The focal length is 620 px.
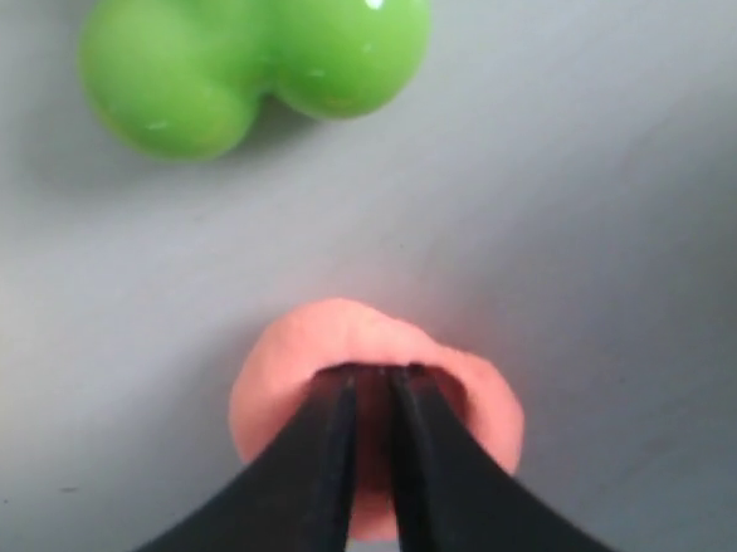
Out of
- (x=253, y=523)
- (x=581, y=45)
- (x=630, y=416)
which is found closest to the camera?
(x=253, y=523)

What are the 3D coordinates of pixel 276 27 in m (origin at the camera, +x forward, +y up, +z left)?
(0.089, 0.036, 0.014)

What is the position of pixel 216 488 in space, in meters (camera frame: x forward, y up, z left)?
(0.148, -0.049, 0.035)

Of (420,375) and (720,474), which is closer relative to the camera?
(420,375)

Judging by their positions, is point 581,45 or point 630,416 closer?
point 581,45

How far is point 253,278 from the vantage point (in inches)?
5.15

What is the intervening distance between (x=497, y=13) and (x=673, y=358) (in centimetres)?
7.9

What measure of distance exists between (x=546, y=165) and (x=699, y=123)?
2.9cm

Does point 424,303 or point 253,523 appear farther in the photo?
point 424,303

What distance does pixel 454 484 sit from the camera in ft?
0.252

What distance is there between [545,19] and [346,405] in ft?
0.252

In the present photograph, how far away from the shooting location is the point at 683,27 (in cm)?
11.0

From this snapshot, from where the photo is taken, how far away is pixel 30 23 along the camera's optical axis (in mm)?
117

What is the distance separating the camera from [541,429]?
138mm

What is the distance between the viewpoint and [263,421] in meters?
0.110

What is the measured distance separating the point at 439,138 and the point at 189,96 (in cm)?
4.8

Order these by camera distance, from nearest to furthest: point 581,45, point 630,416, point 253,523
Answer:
point 253,523 < point 581,45 < point 630,416

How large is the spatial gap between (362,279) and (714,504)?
0.093 m

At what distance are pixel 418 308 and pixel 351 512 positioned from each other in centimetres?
6.4

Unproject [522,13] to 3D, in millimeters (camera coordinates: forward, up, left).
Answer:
(111, 48, -28)

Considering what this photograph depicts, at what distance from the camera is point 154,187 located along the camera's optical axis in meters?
0.126

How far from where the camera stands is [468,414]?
11.4 centimetres

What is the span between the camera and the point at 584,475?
0.462ft
